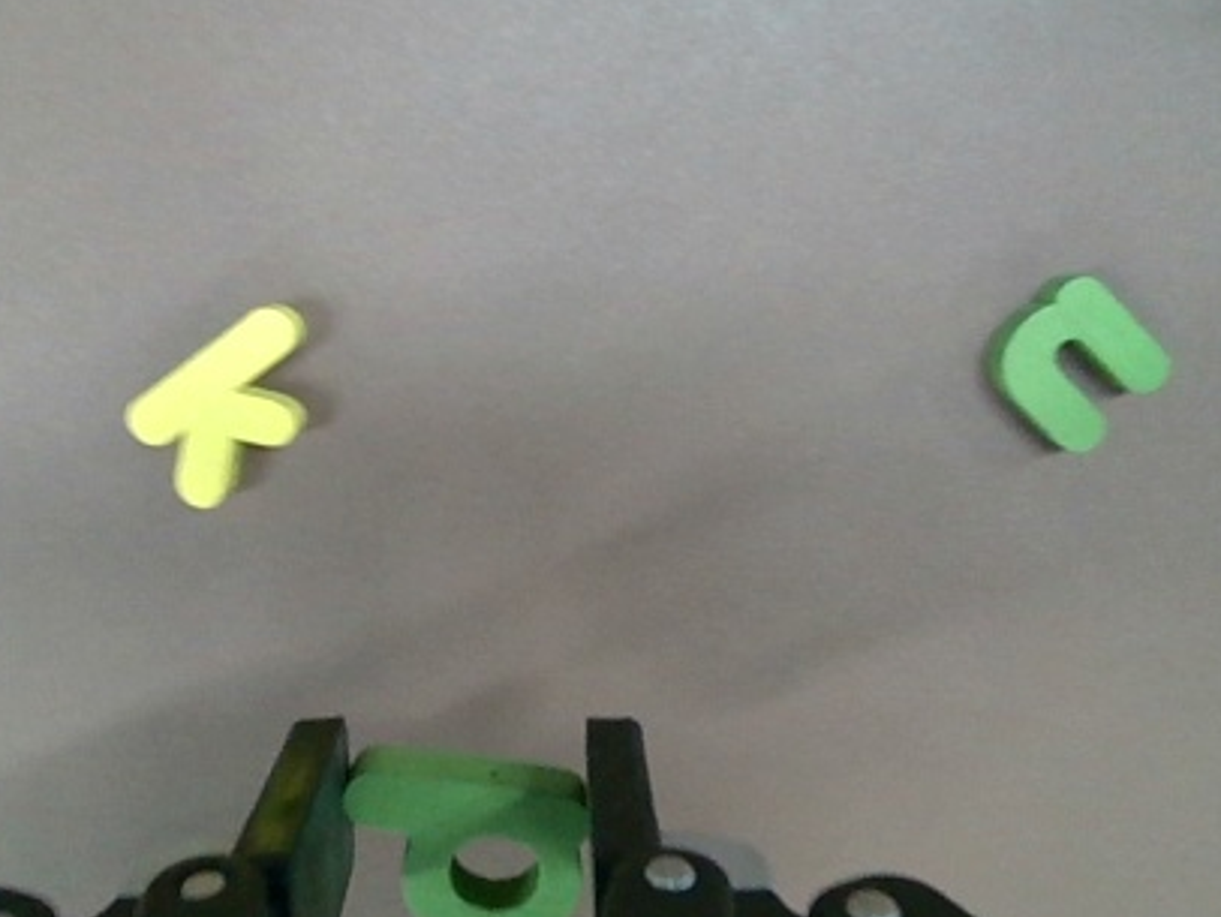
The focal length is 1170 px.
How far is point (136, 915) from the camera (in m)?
0.11
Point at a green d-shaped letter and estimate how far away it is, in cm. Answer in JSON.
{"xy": [431, 798], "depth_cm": 15.4}
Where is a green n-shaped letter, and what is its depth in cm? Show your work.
Location: (1081, 317)
Edge pixels: (1019, 413), (1130, 311)
Span in pixels = √((1130 - 1019)² + (413 - 311)²) = 151 px
Real span ≈ 2.4 cm
Distance = focal length × real span / span in pixels = 1170 × 2.4 / 151 = 18.6 cm
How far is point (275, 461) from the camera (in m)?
0.20
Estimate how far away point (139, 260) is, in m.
0.20
